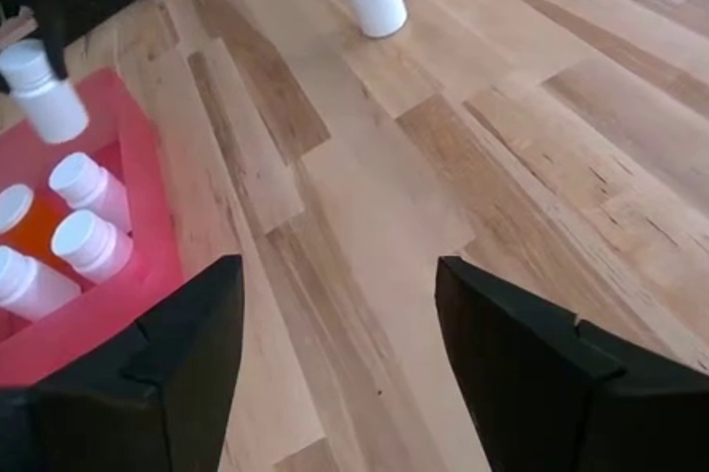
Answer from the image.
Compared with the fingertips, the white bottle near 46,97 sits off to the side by nineteen centimetres to the left.
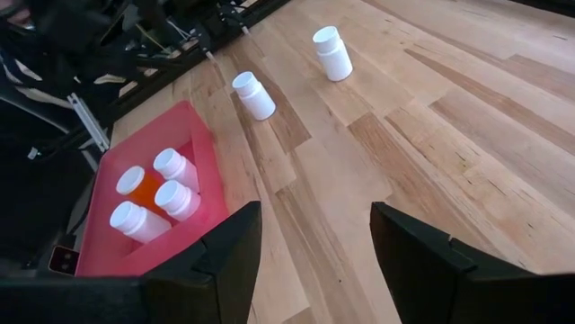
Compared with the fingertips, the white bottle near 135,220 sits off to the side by twenty-one centimetres to the left.
